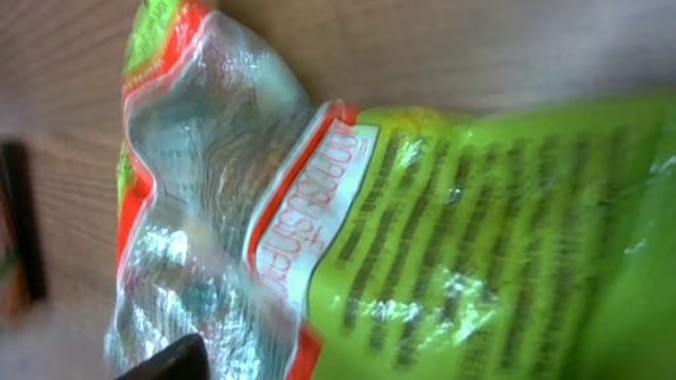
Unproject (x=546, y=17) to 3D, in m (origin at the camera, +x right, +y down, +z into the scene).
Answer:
(0.042, -0.035, 0.084)

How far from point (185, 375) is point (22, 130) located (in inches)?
8.94

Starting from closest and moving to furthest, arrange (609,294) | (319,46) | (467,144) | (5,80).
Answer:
(609,294) → (467,144) → (319,46) → (5,80)

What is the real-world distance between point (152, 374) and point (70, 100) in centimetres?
18.0

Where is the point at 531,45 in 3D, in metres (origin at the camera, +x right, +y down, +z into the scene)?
(0.040, -0.030, 0.086)

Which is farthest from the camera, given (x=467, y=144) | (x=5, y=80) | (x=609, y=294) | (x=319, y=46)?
(x=5, y=80)

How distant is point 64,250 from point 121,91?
4.35 inches

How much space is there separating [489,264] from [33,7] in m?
0.245

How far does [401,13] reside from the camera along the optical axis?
0.102m

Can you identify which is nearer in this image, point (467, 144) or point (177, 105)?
point (467, 144)

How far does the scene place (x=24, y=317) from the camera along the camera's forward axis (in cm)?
27.0

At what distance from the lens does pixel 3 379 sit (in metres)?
0.345

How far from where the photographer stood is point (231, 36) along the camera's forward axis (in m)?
0.125

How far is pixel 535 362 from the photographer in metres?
0.074

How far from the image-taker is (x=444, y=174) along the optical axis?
0.308 feet

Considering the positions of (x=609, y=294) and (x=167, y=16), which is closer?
(x=609, y=294)

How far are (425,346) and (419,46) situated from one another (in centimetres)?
6.8

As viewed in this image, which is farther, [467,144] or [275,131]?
[275,131]

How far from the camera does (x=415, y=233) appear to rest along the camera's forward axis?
9.1 centimetres

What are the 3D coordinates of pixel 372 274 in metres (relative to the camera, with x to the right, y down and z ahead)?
(0.008, 0.018, 0.092)

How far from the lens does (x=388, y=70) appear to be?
0.350 feet

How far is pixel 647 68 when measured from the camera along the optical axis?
0.075 metres

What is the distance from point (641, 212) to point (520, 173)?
0.073 feet
